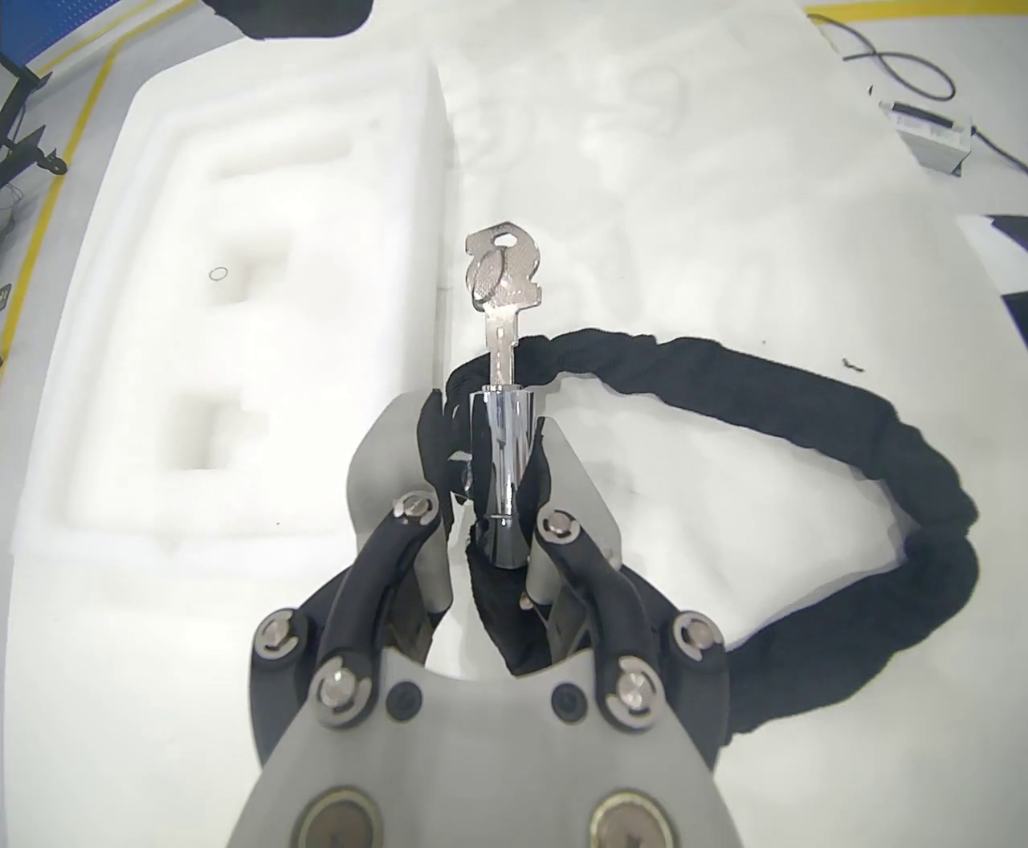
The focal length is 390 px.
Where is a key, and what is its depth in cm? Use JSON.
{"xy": [504, 254], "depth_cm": 11.9}
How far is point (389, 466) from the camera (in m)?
0.095
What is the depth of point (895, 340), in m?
0.176
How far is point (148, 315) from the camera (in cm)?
20.3
